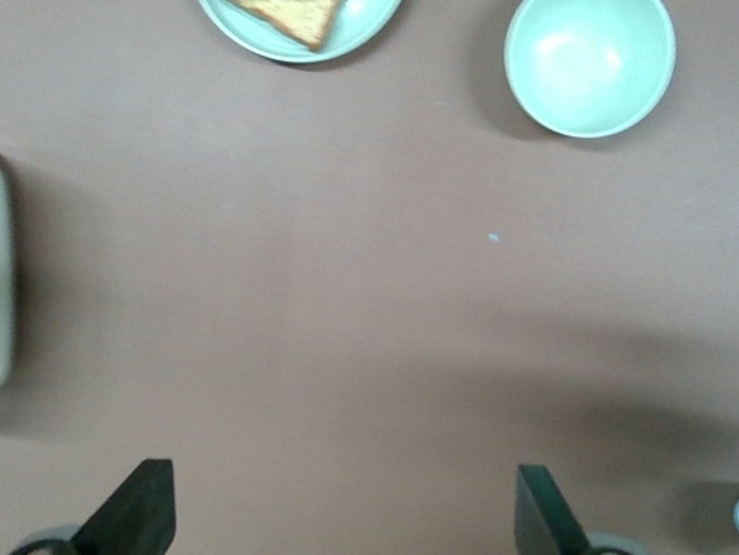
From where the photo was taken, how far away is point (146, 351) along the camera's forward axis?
589mm

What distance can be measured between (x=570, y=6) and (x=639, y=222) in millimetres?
203

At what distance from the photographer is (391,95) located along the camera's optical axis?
1.763ft

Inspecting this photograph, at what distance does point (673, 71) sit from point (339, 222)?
0.34 meters

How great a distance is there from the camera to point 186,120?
1.819 ft

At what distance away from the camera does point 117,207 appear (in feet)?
1.87

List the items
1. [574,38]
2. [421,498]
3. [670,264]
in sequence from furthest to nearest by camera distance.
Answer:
[421,498], [670,264], [574,38]

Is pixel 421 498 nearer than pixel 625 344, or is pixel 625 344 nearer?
pixel 625 344

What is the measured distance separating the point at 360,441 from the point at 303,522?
0.11 metres

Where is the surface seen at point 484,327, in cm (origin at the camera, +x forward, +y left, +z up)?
(56.0, -11.2, -4.9)

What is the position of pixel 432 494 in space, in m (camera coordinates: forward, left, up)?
(0.587, -0.064, -0.220)

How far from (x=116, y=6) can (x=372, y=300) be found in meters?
0.37

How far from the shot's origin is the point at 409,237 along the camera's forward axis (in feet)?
1.82

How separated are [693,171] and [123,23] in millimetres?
549

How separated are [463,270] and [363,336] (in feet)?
0.38

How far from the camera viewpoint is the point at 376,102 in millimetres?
539

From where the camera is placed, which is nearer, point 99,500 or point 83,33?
point 83,33

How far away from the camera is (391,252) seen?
0.56 meters

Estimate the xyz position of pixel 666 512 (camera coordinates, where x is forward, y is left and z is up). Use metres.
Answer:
(0.572, -0.298, -0.236)

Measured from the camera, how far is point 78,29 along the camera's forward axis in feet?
1.80

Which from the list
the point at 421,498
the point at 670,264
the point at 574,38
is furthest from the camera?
the point at 421,498

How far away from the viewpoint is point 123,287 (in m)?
0.58
